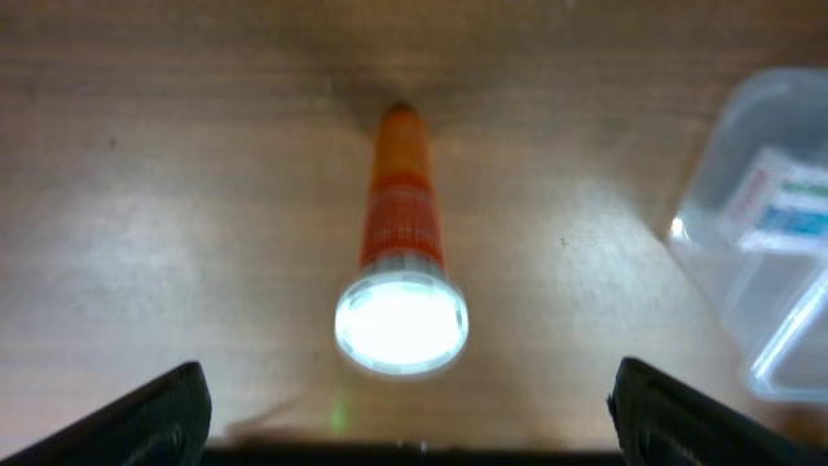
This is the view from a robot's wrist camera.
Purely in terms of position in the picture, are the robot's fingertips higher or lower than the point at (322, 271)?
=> lower
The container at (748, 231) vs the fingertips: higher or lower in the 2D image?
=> higher
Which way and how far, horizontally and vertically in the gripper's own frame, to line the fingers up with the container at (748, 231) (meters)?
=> right: 0.179 m / down: 0.025 m
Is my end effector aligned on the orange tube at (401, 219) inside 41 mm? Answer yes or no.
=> yes
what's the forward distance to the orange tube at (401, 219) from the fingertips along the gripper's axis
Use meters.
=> 0.048 m
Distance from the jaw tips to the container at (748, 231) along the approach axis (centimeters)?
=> 13.1 cm
